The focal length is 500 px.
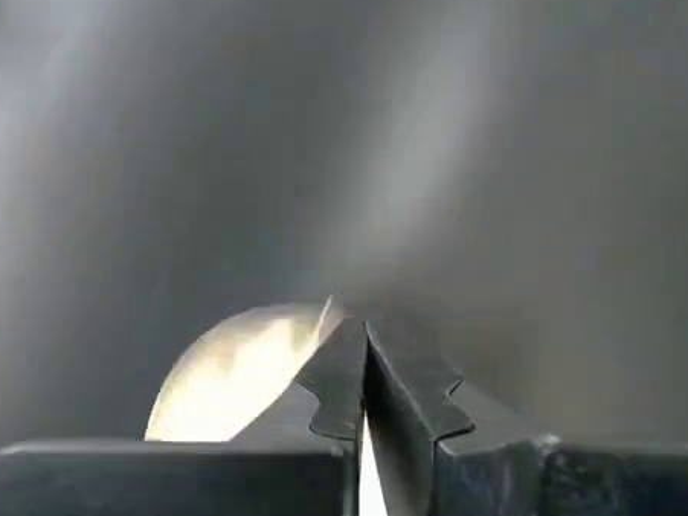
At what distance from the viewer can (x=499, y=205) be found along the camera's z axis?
0.621 feet

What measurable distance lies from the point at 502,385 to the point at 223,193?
0.418ft

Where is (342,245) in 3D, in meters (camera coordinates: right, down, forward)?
(-0.001, -0.005, 0.189)

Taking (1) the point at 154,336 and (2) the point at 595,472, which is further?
(1) the point at 154,336

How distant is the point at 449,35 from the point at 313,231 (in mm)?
96

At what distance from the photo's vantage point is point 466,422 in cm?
6.3

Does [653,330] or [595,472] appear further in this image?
[653,330]

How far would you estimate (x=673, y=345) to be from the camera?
179 mm

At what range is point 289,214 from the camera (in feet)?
0.630

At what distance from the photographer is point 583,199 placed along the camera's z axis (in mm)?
188

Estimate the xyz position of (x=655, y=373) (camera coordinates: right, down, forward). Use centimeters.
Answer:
(11.0, 4.1, 17.8)

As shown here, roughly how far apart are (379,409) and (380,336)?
1.4 cm

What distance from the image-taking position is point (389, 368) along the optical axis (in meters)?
0.080

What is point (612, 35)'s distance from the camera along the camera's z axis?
19.7cm

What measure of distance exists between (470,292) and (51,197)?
0.171m

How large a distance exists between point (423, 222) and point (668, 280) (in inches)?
3.56

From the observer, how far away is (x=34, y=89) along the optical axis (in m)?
0.204

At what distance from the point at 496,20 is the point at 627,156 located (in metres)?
0.074

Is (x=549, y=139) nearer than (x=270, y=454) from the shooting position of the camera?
No

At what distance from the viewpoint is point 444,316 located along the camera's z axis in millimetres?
184

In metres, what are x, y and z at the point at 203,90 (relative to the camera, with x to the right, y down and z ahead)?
(-0.058, -0.069, 0.201)
